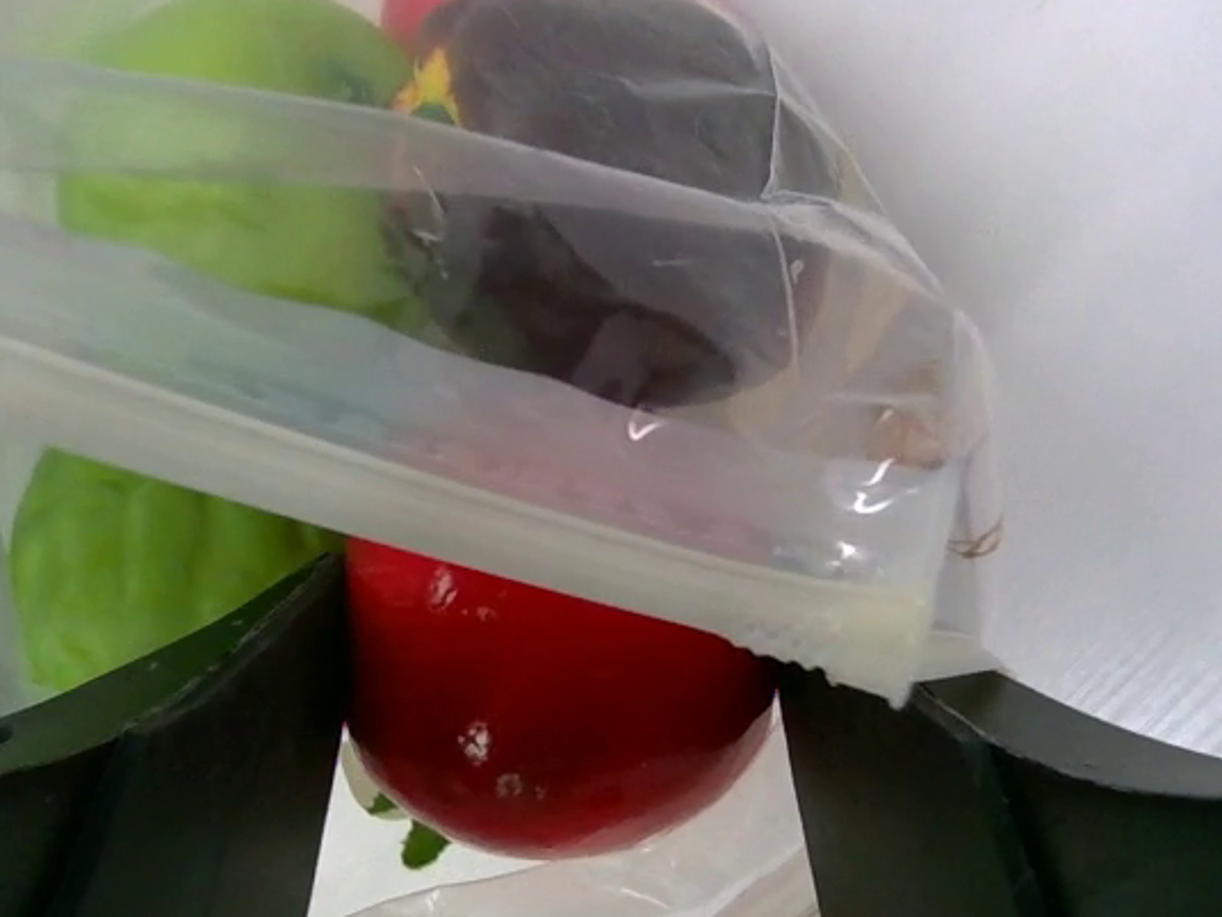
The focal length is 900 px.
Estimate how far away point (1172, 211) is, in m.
0.214
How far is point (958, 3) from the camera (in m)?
0.234
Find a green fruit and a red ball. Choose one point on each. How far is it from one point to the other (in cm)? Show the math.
Green fruit: pixel (128, 562), depth ~ 14.3 cm
Red ball: pixel (546, 726), depth ~ 11.1 cm
Difference across the image ~ 7.1 cm
Depth difference = 14.3 - 11.1 = 3.2 cm
Straight-line distance = sqrt(difference across the image**2 + depth difference**2) = sqrt(7.1**2 + 3.2**2) = 7.8 cm
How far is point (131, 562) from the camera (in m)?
0.143
